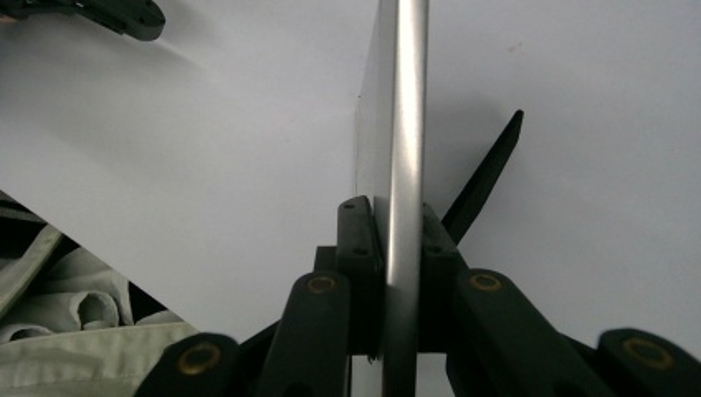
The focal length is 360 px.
[INFO] viewer distance to point x=591, y=134: 201 mm
[INFO] deeper of point x=447, y=65 and point x=131, y=209: Point x=131, y=209
[INFO] point x=607, y=202 z-depth: 198 mm
[INFO] point x=622, y=286 range from camera: 195 mm
[INFO] point x=579, y=316 camera range: 198 mm
